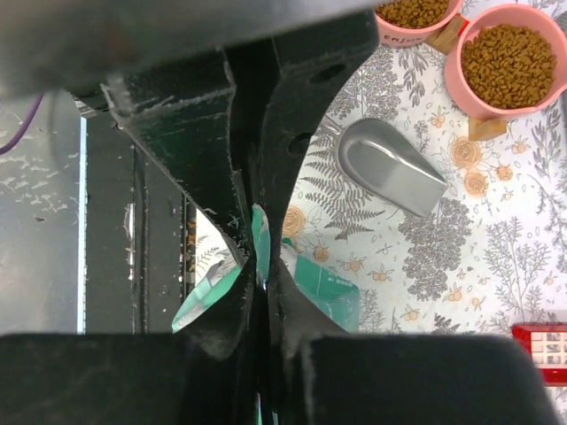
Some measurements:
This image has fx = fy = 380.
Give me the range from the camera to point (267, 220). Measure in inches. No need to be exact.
About 5in.
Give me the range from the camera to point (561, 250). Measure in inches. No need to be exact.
About 19in.
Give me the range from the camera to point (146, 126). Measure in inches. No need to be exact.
About 3in.
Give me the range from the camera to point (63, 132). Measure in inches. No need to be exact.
About 18in.
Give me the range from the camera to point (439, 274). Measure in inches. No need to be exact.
About 19in.
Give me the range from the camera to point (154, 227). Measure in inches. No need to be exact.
About 18in.
